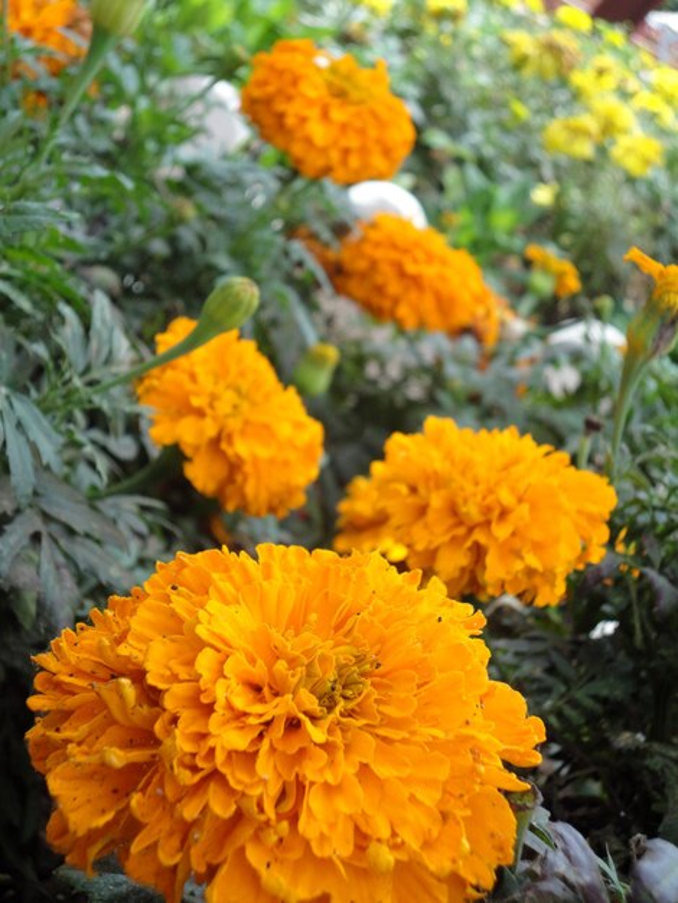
- The length of the orange marigold flower seen at [479, 512] is what (millimeters)?
- I'd put the orange marigold flower seen at [479, 512] at 61 mm.
- Estimate depth: the orange marigold flower seen at [479, 512]. Use millimeters.
- The camera is 372 mm from the orange marigold flower seen at [479, 512].
- How long is it, the yellow flower seen at [284, 732] (millimeters)?
- It's 88 mm long.
- Which one is farther, camera-wise: the yellow flower seen at [284, 732] or the flower bud seen at [207, 326]?
- the flower bud
- Tell me how long the flower bud seen at [207, 326] is, end to end. Use millimeters.
- My estimate is 44 mm.
- Find the distance between the green stem seen at [80, 87] and the camera. Use millimeters.
- The camera is 394 mm from the green stem seen at [80, 87].
